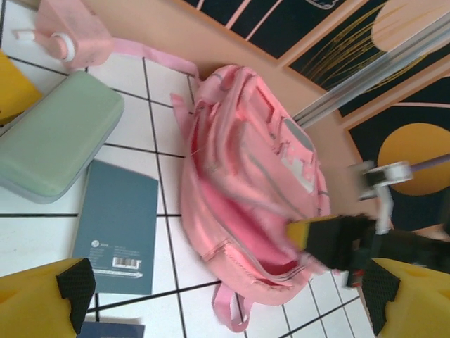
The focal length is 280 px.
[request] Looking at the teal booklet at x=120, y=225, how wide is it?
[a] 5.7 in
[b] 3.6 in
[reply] b
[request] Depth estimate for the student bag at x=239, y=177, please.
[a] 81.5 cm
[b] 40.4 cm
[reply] b
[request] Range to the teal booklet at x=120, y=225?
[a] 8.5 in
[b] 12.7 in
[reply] b
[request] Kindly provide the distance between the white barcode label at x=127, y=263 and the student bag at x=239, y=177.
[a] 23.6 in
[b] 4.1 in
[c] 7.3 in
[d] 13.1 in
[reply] c
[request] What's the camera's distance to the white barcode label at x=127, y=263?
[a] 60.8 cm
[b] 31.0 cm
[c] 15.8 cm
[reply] b
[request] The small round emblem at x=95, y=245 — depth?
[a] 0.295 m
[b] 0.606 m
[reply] a
